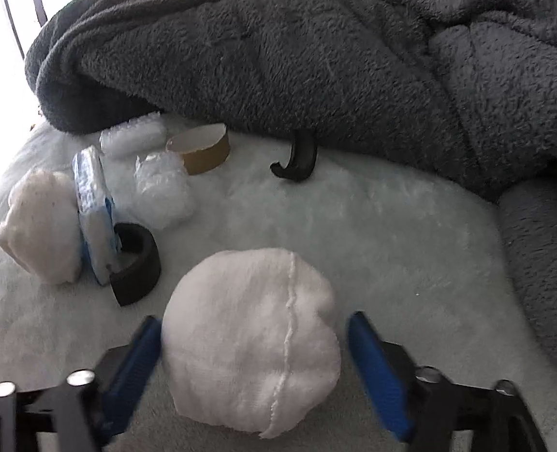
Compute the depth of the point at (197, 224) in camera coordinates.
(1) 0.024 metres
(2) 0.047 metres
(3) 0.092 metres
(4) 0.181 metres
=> (4) 0.181 metres
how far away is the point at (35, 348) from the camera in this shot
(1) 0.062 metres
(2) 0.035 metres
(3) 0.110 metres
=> (3) 0.110 metres
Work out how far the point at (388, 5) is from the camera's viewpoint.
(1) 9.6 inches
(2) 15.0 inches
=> (1) 9.6 inches
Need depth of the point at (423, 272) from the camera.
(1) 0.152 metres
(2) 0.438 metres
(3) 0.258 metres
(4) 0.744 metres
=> (1) 0.152 metres
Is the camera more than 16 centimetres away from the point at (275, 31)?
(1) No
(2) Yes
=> (2) Yes
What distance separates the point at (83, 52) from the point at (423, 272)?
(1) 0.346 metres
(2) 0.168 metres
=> (1) 0.346 metres
